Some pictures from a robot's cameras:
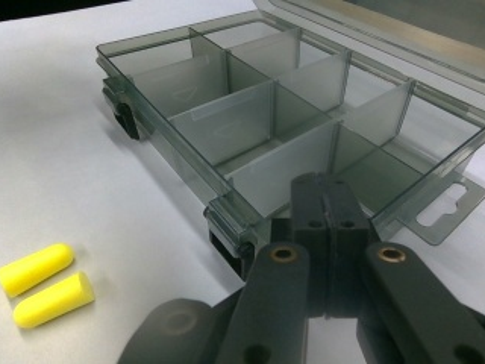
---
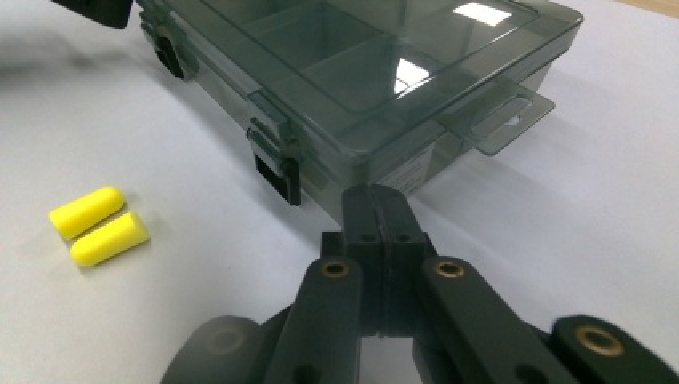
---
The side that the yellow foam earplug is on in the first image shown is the left.
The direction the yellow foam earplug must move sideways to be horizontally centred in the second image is right.
